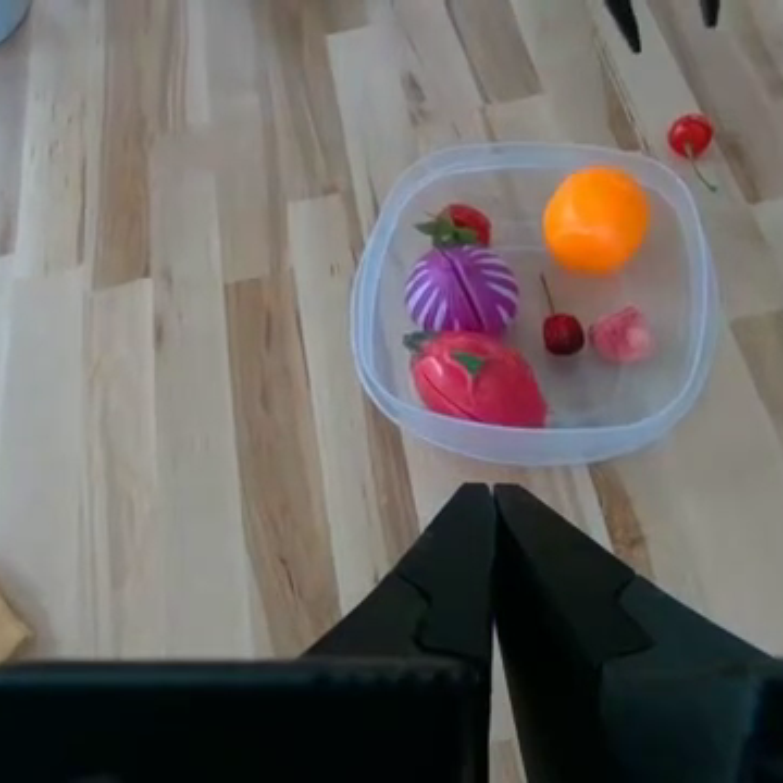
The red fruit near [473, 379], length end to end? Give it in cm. around 6.0 cm
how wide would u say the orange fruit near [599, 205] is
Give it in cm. around 5.3 cm
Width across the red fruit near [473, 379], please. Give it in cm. around 4.1 cm
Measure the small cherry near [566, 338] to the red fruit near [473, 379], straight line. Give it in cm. around 6.2 cm
